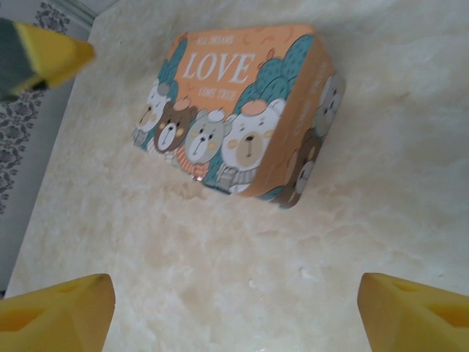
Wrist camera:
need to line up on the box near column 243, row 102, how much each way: Right by 1 cm, then up by 3 cm
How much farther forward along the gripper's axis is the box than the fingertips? 15 cm
